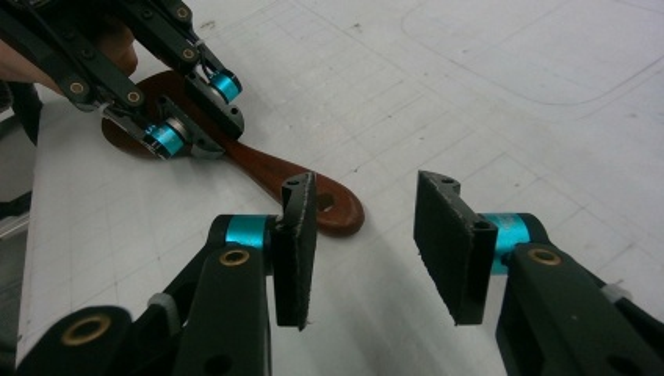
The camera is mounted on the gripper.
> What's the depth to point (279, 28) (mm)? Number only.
283
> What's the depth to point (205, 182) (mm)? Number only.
193
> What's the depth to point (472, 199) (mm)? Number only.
144
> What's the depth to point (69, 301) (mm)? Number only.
166
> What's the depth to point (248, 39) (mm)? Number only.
286
